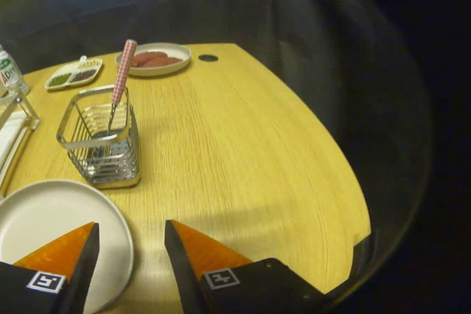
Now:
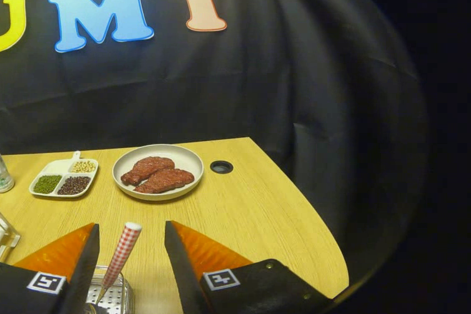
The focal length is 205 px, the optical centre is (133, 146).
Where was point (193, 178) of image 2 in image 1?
[183, 60]
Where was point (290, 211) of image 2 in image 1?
[269, 89]
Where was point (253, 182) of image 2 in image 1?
[240, 71]
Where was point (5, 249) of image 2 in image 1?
[27, 131]
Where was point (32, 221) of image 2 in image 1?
[50, 107]
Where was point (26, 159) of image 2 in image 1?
[36, 74]
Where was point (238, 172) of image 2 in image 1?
[224, 62]
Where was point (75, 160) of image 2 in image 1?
[82, 61]
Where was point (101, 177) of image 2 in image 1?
[105, 69]
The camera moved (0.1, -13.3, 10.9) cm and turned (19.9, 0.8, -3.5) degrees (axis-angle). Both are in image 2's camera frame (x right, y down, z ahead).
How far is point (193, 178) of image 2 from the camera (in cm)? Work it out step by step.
Match in image 1: (183, 60)
Lens distortion: too large to triangulate
Estimated depth ≈ 41.2 cm
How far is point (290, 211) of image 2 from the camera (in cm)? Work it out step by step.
Match in image 1: (269, 89)
Lens distortion: too large to triangulate
Estimated depth ≈ 27.8 cm
